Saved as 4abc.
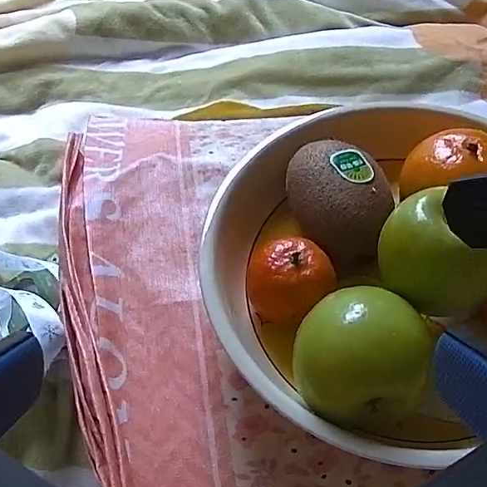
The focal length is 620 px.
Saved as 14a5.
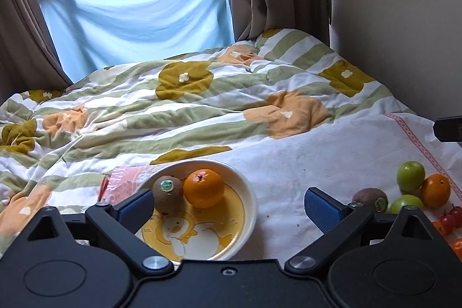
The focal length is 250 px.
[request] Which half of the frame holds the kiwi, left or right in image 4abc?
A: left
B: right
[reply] B
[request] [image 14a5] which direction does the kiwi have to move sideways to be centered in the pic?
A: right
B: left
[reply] B
